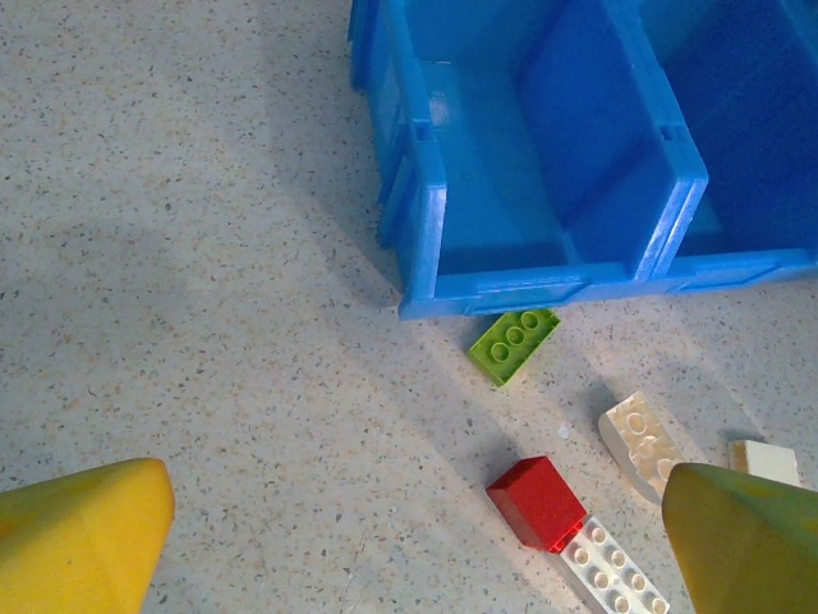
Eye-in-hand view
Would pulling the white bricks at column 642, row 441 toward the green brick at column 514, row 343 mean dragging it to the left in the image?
Yes

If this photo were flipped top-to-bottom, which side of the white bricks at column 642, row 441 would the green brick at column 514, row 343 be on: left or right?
Left

